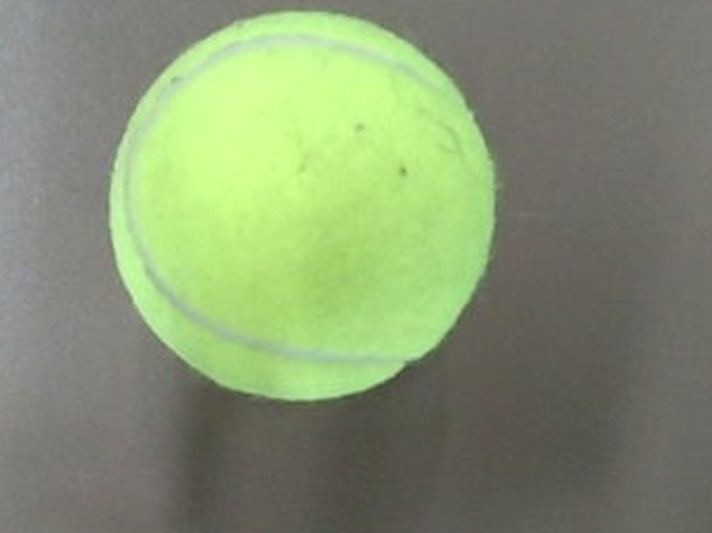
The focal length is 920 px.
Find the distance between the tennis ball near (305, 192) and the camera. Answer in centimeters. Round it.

around 13 centimeters

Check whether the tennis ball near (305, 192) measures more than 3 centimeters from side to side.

yes

